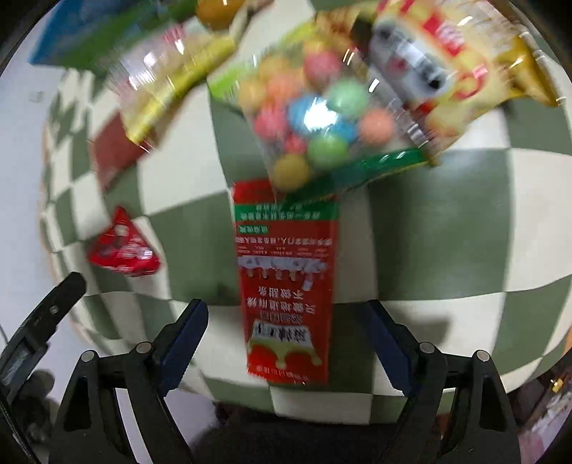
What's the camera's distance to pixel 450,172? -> 8.2 centimeters or so.
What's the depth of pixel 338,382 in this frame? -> It's 12.8 centimeters away.
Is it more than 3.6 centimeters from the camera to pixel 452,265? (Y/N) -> Y
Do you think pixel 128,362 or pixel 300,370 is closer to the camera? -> Pixel 128,362 is closer to the camera.
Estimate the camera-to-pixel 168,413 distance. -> Close to 4.2 centimeters.
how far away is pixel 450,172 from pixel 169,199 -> It's about 17.6 centimeters.
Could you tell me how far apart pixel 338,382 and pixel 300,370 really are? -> Best guess: 3.1 centimeters.
